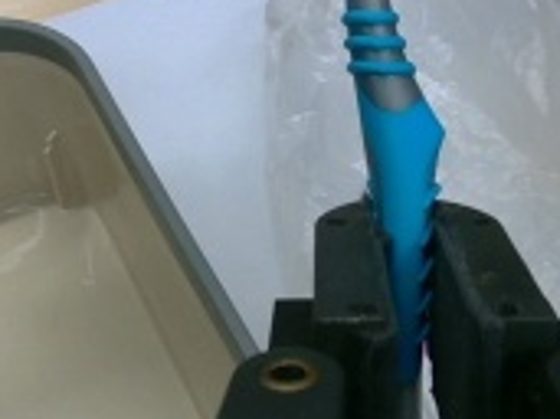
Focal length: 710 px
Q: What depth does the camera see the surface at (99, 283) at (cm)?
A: around 28.7 centimetres
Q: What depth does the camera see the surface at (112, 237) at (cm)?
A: around 29.4 centimetres
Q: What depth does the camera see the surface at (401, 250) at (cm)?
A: around 8.4 centimetres
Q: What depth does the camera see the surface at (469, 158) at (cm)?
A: around 24.4 centimetres
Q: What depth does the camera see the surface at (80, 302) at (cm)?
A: around 28.2 centimetres
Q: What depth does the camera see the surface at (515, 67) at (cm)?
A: around 23.9 centimetres
